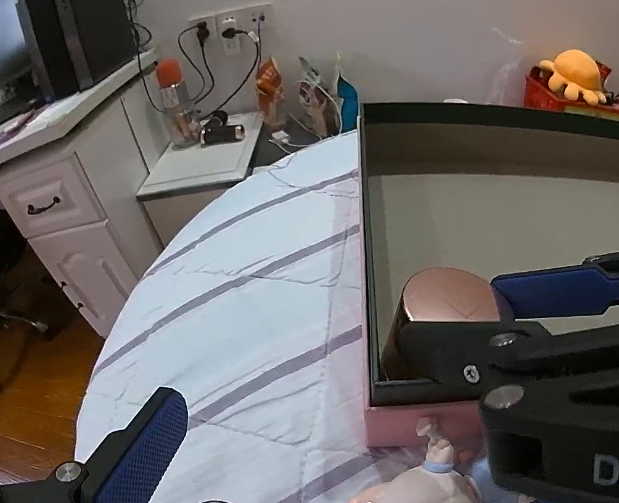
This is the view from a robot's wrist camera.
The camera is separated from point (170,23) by 93 cm.
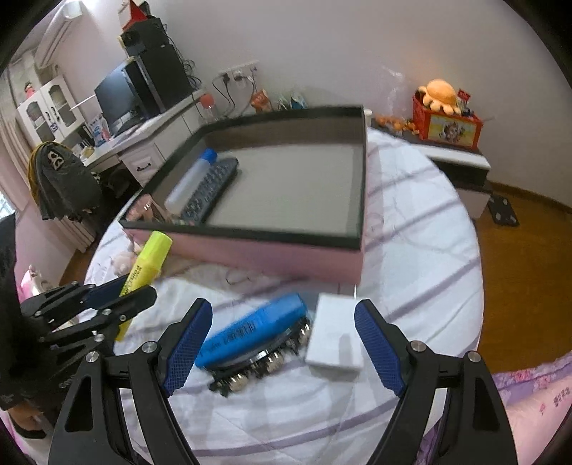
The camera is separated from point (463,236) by 16 cm.
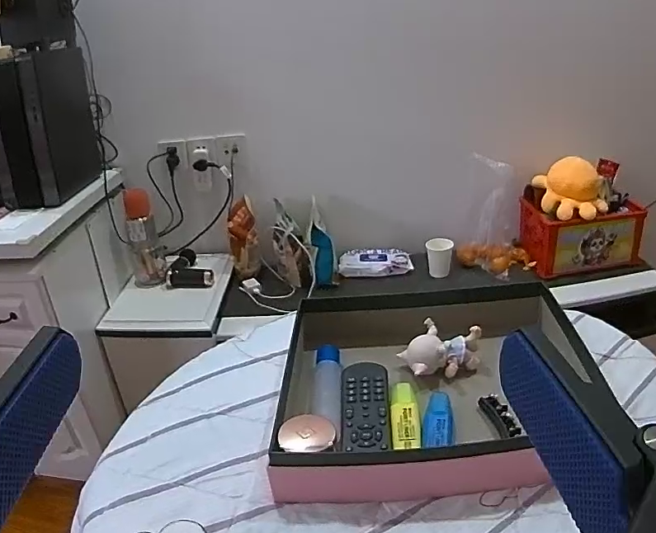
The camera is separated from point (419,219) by 140 cm.
